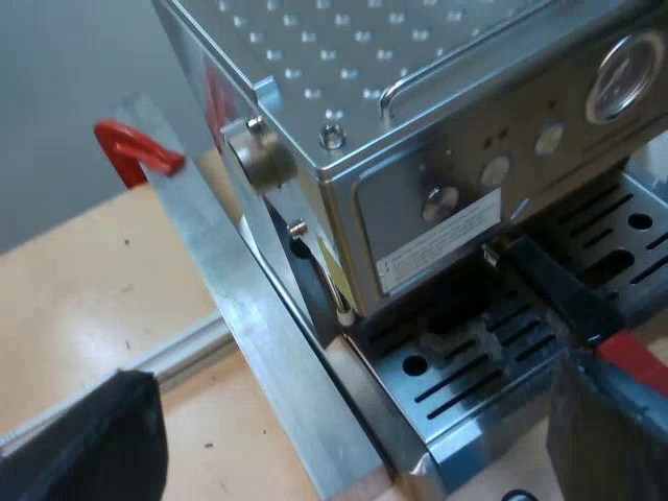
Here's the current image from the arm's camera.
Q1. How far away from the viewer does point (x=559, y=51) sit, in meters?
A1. 0.255 m

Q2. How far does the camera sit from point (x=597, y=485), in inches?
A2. 4.0 in

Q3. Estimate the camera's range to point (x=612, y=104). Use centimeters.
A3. 30.1 cm

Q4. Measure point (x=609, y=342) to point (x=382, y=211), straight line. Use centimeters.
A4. 13.7 cm

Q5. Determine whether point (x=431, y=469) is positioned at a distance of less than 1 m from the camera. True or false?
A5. True

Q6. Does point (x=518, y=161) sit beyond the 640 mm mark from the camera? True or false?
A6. False

